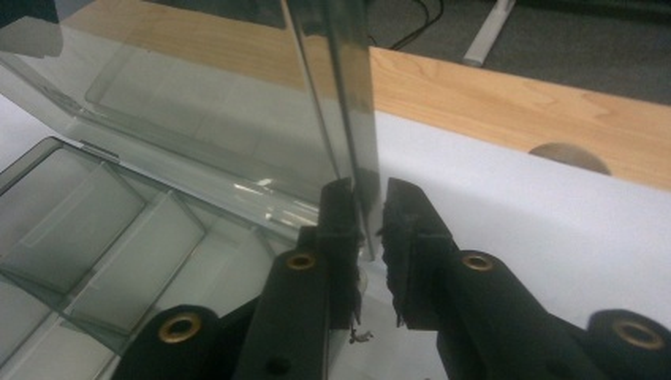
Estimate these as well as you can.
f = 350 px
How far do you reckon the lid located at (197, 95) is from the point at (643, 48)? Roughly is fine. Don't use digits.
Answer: One thousand five hundred sixty-six millimetres.
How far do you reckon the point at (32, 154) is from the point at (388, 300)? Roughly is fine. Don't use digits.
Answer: Two hundred seven millimetres.
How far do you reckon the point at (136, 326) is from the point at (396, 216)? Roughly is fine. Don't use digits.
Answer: One hundred fifty-two millimetres.
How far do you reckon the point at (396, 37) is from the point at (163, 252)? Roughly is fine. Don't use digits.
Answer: One thousand three hundred eighty-three millimetres.
